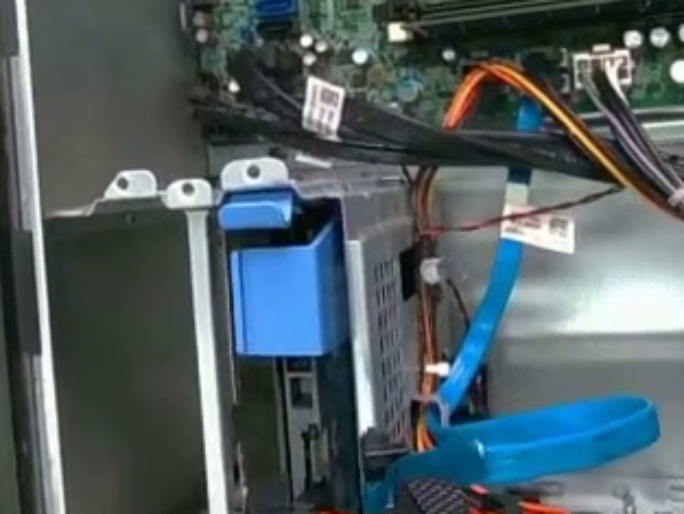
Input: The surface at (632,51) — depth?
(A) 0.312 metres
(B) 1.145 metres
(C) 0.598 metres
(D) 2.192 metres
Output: A
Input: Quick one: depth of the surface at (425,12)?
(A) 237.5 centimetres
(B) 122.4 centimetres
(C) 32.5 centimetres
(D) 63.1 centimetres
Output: C
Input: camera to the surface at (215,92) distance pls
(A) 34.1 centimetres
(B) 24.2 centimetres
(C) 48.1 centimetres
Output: A
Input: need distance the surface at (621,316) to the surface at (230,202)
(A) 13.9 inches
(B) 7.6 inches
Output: B
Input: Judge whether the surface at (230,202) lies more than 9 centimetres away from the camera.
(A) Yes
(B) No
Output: A
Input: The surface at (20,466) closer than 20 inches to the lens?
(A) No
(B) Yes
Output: B
